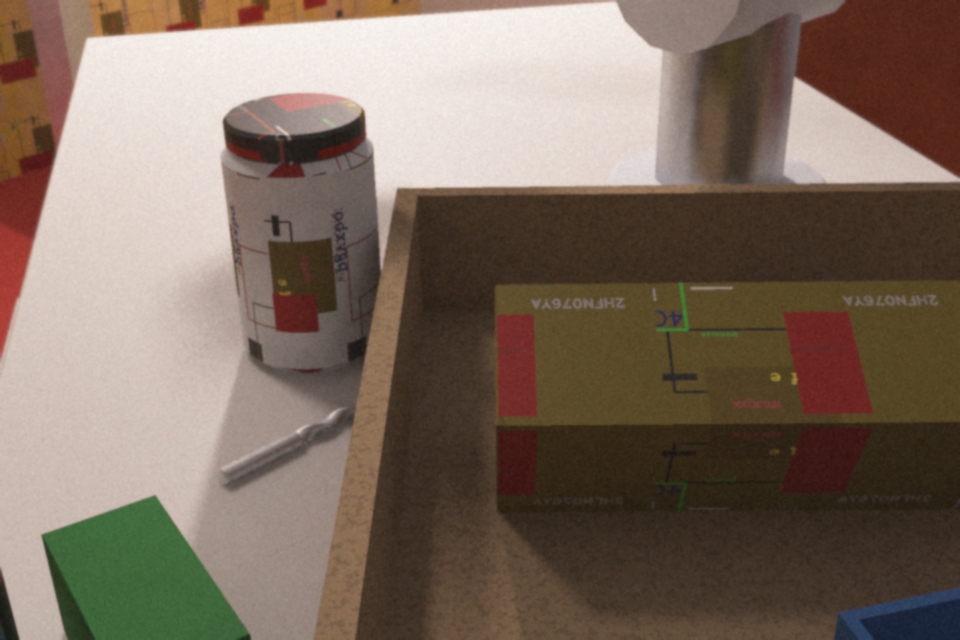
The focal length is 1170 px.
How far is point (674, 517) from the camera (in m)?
0.506
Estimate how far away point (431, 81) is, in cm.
108.9
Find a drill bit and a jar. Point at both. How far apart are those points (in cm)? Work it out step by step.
Drill bit: pixel (281, 446), depth ≈ 55.1 cm
Jar: pixel (302, 228), depth ≈ 57.9 cm
Difference in the image plane ≈ 10.5 cm
Depth difference = 57.9 - 55.1 = 2.8 cm
Total distance = sqrt(difference in the image plane^2 + depth difference^2) = sqrt(10.5^2 + 2.8^2) = 10.9 cm
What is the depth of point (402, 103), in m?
1.032
